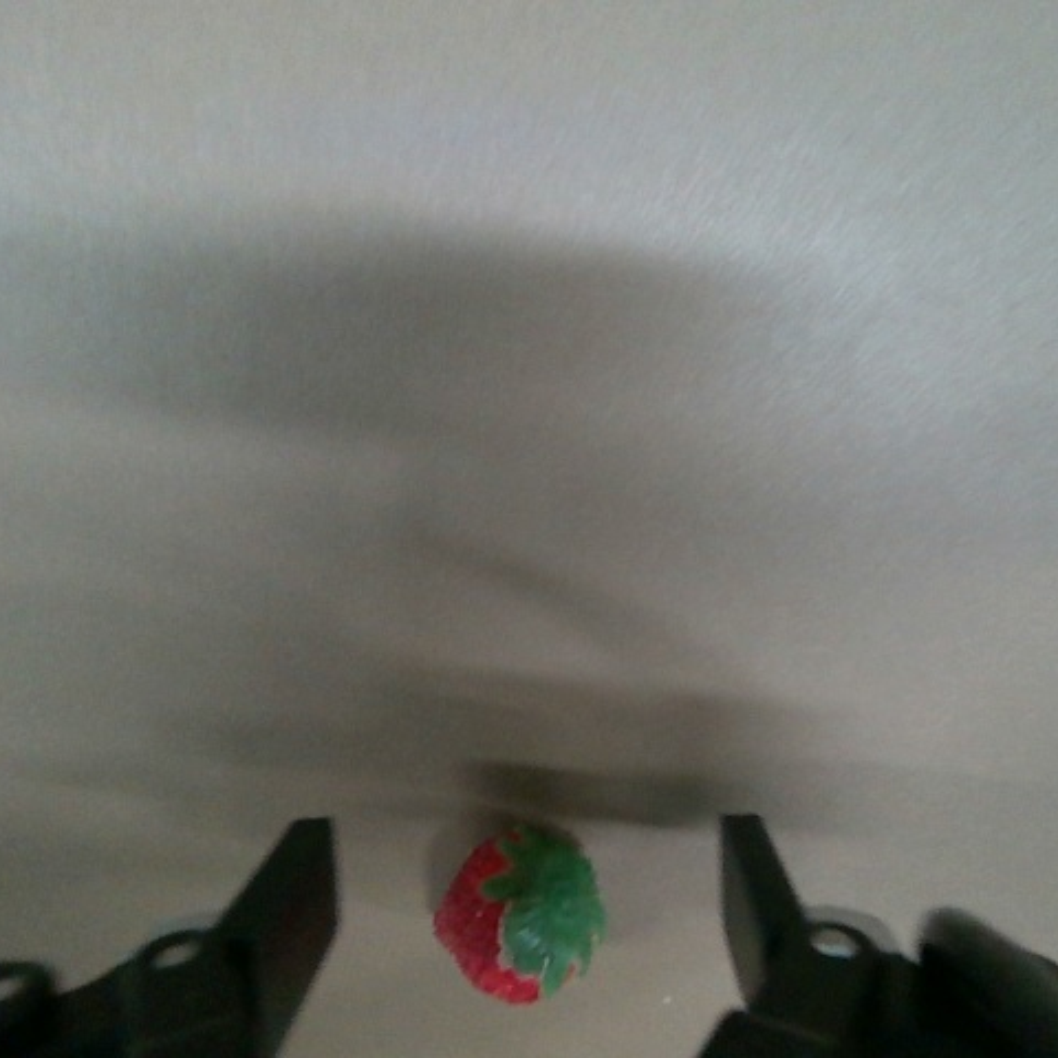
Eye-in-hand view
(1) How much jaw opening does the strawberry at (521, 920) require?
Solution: 3.1 centimetres
